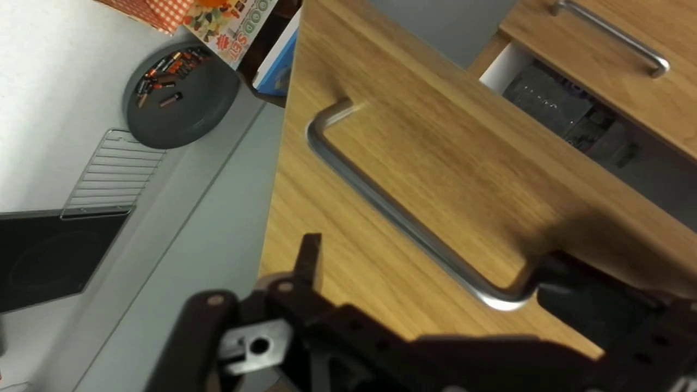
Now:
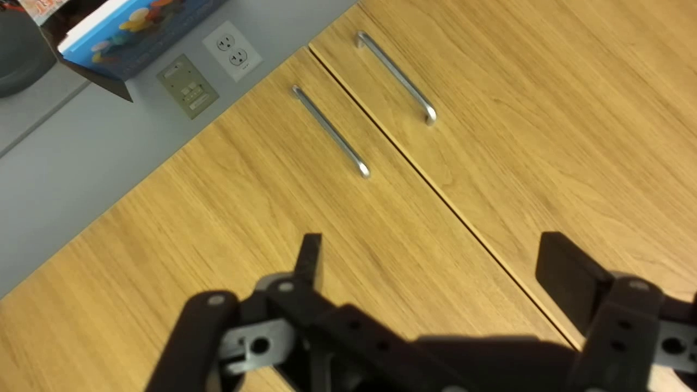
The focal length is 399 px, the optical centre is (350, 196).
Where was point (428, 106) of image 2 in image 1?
[657, 57]
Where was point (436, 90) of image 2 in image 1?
[659, 36]
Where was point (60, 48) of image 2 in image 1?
[254, 84]
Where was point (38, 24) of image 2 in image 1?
[234, 69]
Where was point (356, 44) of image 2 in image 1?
[553, 13]
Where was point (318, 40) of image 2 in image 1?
[507, 19]
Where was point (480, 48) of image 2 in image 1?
out of view
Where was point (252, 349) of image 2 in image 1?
on the gripper
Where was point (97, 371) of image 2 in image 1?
hidden
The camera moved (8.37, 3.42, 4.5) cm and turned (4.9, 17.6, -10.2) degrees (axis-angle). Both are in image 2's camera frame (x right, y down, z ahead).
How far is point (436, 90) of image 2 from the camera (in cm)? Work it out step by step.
Same point in image 1: (659, 36)
Lens distortion: small
Without the rotation = (659, 36) rotated by (-4.9, -17.6, 10.2) degrees = (508, 133)
Disparity in x = 508 - 436 = 72 px
Pixels from centre = 508 - 350 = 158 px
Depth = (focal length × move right - pixels from centre × move ahead) / disparity = (399 × 8.37 - 158 × 4.5) / 72 = (3339.63 - 711) / 72 = 2628.63 / 72 = 36.5 cm
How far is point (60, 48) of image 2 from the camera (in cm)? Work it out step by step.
Same point in image 1: (254, 84)
Lens distortion: small
Without the rotation = (254, 84) rotated by (-4.9, -17.6, 10.2) degrees = (136, 80)
Disparity in x = 136 - 60 = 76 px
Pixels from centre = 136 - 350 = -214 px
Depth = (focal length × move right - pixels from centre × move ahead) / disparity = (399 × 8.37 - (-214) × 4.5) / 76 = (3339.63 - (-963)) / 76 = 4302.63 / 76 = 56.6 cm
